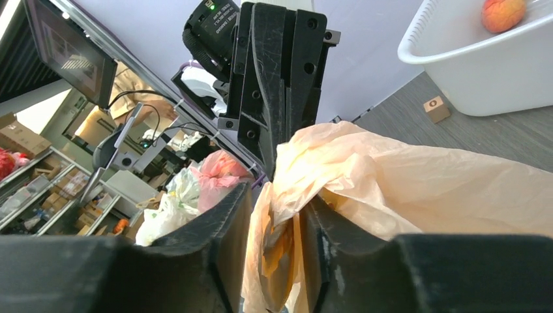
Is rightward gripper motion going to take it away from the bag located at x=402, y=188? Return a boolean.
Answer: false
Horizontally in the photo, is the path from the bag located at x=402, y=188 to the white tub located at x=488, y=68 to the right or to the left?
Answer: right
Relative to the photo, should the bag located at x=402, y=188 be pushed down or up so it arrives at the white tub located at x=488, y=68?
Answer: up
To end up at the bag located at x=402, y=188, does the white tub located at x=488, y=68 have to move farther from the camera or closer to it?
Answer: closer
